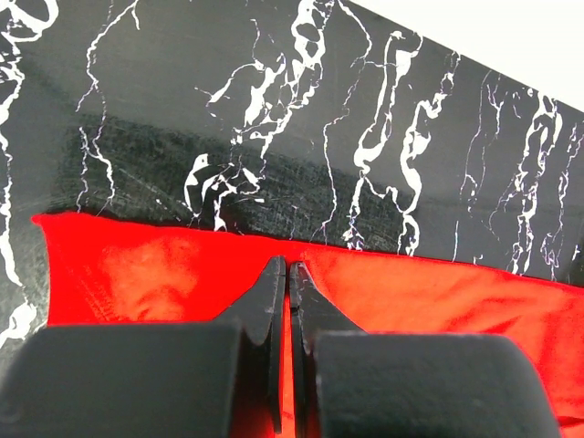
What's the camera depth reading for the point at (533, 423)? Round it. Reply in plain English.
Looks like 3 centimetres.
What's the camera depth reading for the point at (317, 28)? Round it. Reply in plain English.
Looks like 24 centimetres.
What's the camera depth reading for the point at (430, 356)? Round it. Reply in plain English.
Looks like 3 centimetres.
